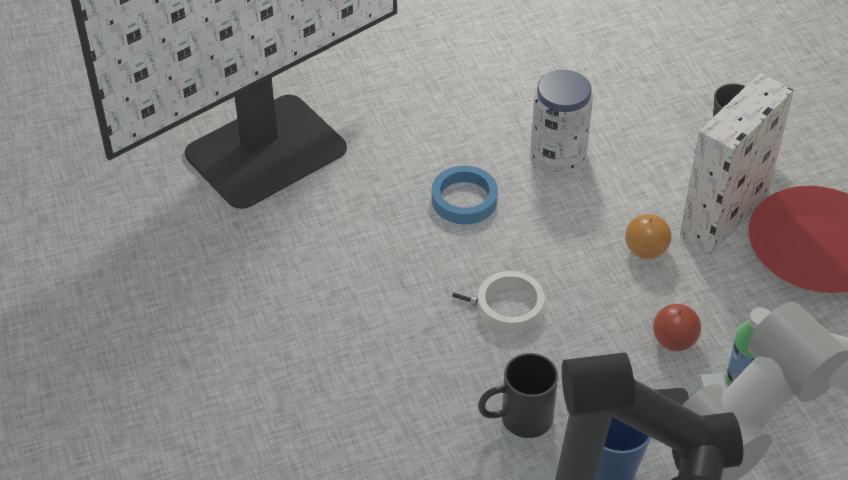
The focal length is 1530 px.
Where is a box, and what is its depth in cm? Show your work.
Pixel: (735, 162)
Edges: (711, 253), (754, 78)
Size in the image = √((754 − 711)² + (253 − 78)²) = 180 px
Physical size ≈ 26.8 cm
Distance = focal length × physical size ÷ size in the image = 1530 × 26.8 ÷ 180 = 227.8 cm
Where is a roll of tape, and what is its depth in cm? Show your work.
Pixel: (463, 212)
Edges: (432, 195), (497, 195)
Size in the image = 497 − 432 = 65 px
Physical size ≈ 10.0 cm
Distance = focal length × physical size ÷ size in the image = 1530 × 10.0 ÷ 65 = 235.4 cm
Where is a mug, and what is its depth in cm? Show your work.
Pixel: (522, 407)
Edges: (506, 427), (547, 358)
Size in the image = √((547 − 506)² + (427 − 358)²) = 80 px
Physical size ≈ 11.2 cm
Distance = focal length × physical size ÷ size in the image = 1530 × 11.2 ÷ 80 = 214.2 cm
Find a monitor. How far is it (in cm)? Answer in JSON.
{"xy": [213, 64], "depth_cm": 223.8}
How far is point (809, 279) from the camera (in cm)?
225.6
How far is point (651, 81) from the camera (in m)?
2.551
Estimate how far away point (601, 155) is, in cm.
243.8
